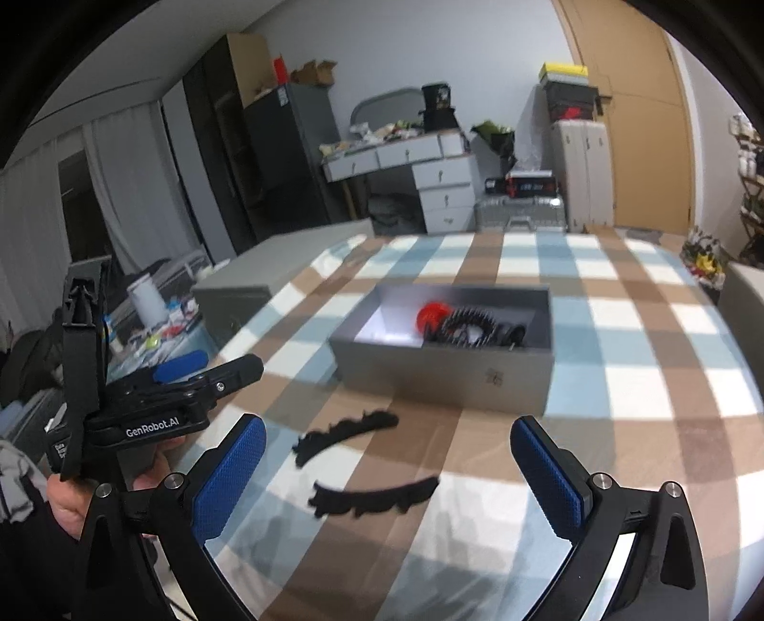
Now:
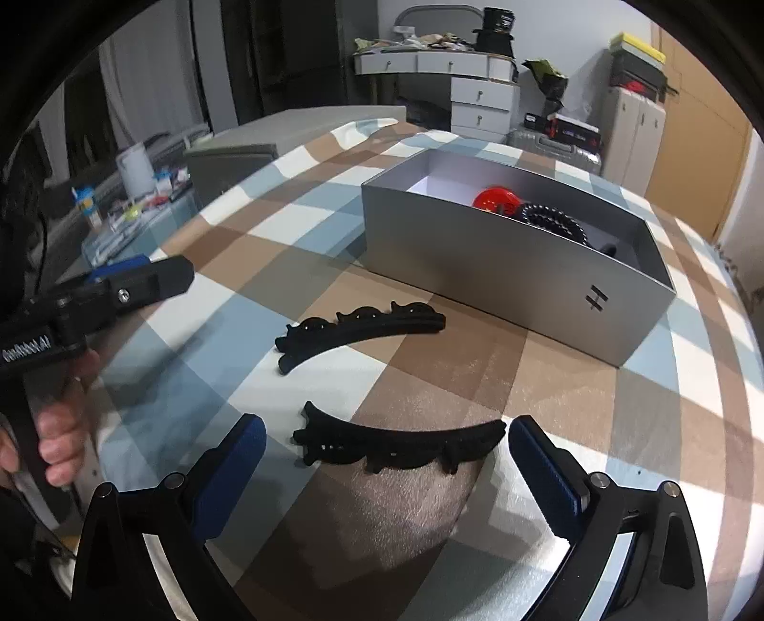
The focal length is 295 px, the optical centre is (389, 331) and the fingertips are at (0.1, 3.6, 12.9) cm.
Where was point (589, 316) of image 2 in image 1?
[498, 390]
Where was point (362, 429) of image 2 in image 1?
[350, 492]
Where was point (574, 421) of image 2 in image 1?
[497, 468]
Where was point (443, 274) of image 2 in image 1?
[394, 386]
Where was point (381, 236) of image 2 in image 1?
[350, 369]
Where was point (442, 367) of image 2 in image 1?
[399, 448]
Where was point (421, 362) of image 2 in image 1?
[385, 447]
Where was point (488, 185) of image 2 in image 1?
[426, 302]
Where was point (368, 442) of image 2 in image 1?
[354, 499]
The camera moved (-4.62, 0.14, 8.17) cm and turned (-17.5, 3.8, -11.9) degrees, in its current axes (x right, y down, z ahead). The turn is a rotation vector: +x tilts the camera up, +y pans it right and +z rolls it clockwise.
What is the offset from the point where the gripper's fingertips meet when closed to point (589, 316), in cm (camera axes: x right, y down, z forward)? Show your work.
Match in image 1: (498, 390)
Lens distortion: too large to triangulate
Depth ≈ 13.2 cm
Right of the camera ≈ 10.8 cm
Down from the camera ≈ -0.8 cm
Offset = (right, down, depth) - fingertips = (10.8, -0.8, 13.2) - (0.1, 3.6, 12.9) = (10.7, -4.4, 0.3) cm
Between the fingers? no
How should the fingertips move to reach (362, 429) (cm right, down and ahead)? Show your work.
Match in image 1: (350, 492)
Lens distortion: too large to triangulate
Depth ≈ 12.1 cm
Right of the camera ≈ -1.2 cm
Down from the camera ≈ 4.2 cm
Offset = (right, down, depth) - fingertips = (-1.2, 4.2, 12.1) - (0.1, 3.6, 12.9) = (-1.3, 0.6, -0.8) cm
Between the fingers? yes
